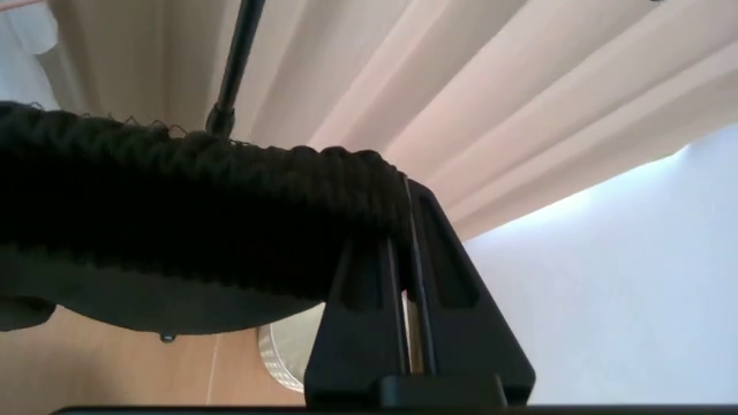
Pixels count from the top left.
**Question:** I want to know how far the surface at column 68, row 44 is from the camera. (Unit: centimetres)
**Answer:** The surface at column 68, row 44 sits about 57.9 cm away.

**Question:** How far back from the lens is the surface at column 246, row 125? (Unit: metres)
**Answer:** 0.969 m from the camera.

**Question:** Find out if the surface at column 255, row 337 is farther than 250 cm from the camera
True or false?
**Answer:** False.

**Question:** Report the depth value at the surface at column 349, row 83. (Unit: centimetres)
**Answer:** I'd say 75.7 cm.

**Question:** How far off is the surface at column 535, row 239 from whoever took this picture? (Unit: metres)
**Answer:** Approximately 1.193 m.

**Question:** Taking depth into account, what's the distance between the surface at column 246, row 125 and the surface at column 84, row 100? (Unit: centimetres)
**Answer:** Approximately 34.9 cm.

